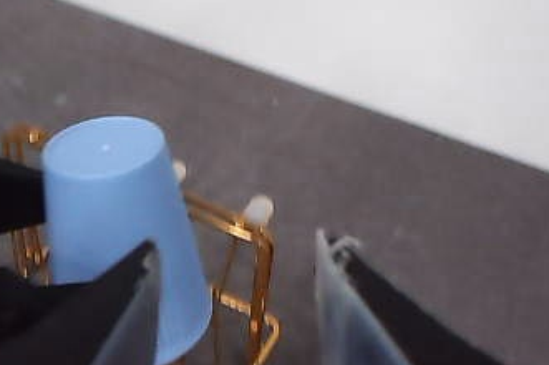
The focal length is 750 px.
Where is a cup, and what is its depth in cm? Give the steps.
Position in the image: (111, 189)
Opposite edges: (49, 263), (190, 225)
Apparent size = √((190 - 49)² + (263 - 225)²) = 146 px
Physical size ≈ 6.7 cm
Distance = focal length · physical size / apparent size = 750 · 6.7 / 146 = 34.4 cm
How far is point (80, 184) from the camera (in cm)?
32.2
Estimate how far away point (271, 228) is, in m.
0.754
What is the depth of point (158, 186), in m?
0.334
